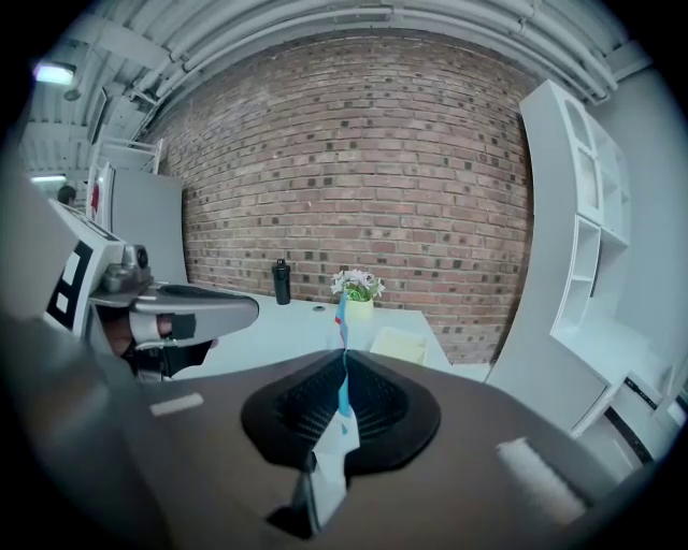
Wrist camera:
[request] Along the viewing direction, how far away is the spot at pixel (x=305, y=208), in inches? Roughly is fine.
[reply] 28 inches
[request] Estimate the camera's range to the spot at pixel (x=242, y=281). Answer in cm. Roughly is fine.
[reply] 87 centimetres
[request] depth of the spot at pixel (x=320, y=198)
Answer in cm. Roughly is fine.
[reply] 69 centimetres
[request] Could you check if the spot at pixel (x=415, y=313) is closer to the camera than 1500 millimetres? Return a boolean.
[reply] True
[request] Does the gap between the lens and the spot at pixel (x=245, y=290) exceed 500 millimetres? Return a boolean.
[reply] True
